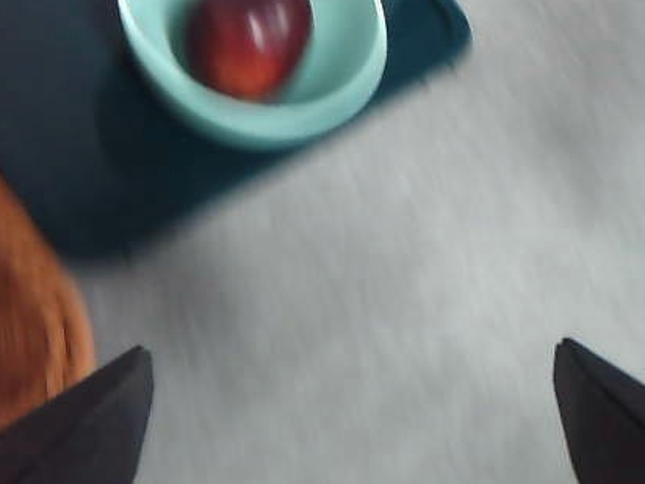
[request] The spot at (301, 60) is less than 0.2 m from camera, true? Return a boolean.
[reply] False
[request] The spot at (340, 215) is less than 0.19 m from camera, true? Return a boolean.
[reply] False
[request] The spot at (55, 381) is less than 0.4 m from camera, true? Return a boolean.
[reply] True
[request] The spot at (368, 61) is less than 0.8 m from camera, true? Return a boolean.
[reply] True
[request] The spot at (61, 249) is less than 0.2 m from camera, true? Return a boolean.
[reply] False
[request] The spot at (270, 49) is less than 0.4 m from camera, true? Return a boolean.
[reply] True
